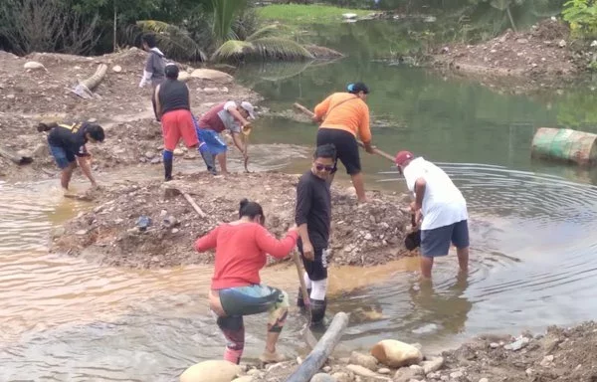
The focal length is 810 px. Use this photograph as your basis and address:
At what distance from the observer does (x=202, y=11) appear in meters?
28.9

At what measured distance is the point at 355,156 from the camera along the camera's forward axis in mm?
9328

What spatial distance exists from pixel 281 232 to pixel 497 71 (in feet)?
62.8

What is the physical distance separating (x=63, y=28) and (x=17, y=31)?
1.41 meters

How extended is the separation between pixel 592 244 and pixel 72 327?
588 centimetres

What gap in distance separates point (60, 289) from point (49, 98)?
9.53 metres

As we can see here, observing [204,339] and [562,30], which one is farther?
[562,30]

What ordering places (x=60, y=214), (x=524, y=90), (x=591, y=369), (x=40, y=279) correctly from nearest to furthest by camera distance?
(x=591, y=369)
(x=40, y=279)
(x=60, y=214)
(x=524, y=90)

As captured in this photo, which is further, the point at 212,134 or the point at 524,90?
the point at 524,90

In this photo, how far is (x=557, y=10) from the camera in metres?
41.6

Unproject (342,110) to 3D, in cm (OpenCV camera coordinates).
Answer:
(50, -91, 914)

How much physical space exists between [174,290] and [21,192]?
4.35 meters

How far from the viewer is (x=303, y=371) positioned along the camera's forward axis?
5316 mm

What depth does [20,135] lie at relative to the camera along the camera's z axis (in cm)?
1367

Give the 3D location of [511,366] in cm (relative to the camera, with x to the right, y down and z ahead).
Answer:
(152, 125, 572)

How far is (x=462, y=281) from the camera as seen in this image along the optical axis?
825cm

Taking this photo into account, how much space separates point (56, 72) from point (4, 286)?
11.8m

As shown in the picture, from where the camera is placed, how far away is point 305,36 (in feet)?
130

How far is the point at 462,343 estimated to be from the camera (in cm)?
680

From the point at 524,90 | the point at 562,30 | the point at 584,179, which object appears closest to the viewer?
the point at 584,179

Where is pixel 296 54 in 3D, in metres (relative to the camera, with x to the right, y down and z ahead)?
(-0.09, -5.14, 30.28)

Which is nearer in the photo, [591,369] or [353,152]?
[591,369]

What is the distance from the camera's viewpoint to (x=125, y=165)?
1297 cm
